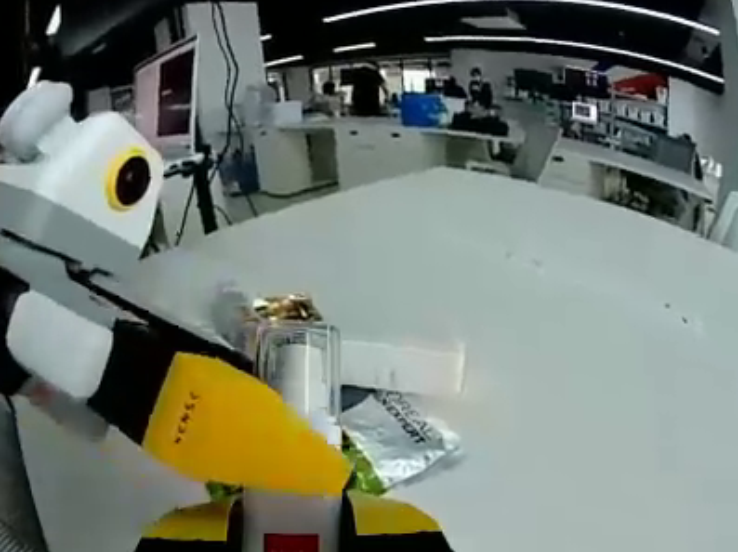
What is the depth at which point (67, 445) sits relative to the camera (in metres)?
0.214

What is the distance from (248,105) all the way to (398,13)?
2753mm

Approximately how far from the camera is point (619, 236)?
2.149 ft

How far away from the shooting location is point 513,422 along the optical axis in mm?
257

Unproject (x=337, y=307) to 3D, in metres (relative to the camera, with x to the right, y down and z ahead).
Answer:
(-0.033, 0.033, 0.407)

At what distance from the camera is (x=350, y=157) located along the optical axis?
3.015 meters

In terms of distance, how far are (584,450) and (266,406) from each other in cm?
24.4

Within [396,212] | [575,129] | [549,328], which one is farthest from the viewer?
[575,129]

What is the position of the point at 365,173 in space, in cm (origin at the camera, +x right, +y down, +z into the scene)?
(-1.0, -78.6, 296.8)

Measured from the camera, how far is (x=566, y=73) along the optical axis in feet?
13.299

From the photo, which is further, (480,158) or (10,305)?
(480,158)

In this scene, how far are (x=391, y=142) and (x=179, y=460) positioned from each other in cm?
281.5

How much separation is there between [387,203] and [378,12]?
5.199 metres

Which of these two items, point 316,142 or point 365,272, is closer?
point 365,272

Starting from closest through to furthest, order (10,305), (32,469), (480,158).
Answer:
(10,305), (32,469), (480,158)

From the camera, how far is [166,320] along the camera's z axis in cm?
15.1

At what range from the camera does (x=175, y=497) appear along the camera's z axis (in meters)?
0.191

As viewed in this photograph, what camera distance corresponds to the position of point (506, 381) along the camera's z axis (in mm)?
298

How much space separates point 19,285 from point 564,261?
1.939ft

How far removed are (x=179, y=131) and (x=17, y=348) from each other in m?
0.701

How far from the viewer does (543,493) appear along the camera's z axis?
200 millimetres

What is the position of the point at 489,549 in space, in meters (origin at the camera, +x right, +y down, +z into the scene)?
(0.074, 0.142, 0.169)

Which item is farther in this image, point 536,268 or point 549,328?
point 536,268
